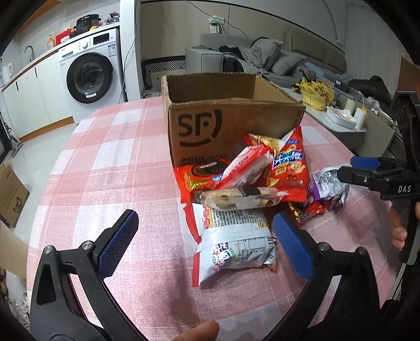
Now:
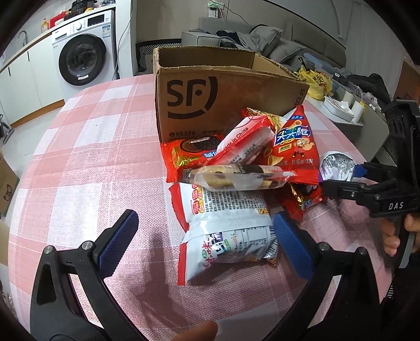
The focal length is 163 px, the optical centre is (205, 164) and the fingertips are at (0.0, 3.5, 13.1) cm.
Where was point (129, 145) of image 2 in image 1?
[144, 168]
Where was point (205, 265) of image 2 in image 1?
[214, 268]
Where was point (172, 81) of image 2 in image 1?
[182, 115]
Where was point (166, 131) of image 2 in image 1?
[178, 157]
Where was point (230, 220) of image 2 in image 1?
[234, 233]
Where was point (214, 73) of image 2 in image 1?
[218, 106]
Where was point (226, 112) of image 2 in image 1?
[231, 139]
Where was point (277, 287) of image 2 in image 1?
[277, 290]
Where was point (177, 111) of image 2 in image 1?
[187, 140]
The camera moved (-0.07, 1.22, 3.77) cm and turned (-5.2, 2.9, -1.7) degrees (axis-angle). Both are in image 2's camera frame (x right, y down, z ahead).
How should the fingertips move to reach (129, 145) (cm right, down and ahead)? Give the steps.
Same point in image 1: (144, 168)
Lens distortion: small
Without the rotation = (144, 168) rotated by (5.2, -2.9, 1.7) degrees = (134, 151)
Parallax in y = 151 - 145 = 6 px, too small to triangulate
Depth ≈ 27.9 cm
Right of the camera ≈ -14.2 cm
Down from the camera ≈ -3.7 cm
Offset = (right, down, depth) - fingertips = (-14.2, -3.7, 27.9) - (0.0, 3.5, 13.1) = (-14.2, -7.2, 14.8) cm
Between the fingers? no
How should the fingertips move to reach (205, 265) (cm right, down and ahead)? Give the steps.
Same point in image 1: (214, 268)
Lens distortion: too large to triangulate
Depth ≈ 12.5 cm
Right of the camera ≈ 0.0 cm
Down from the camera ≈ 9.0 cm
Offset = (right, down, depth) - fingertips = (0.0, 9.0, 12.5) - (0.0, 3.5, 13.1) = (0.0, 5.5, -0.6) cm
Between the fingers? no
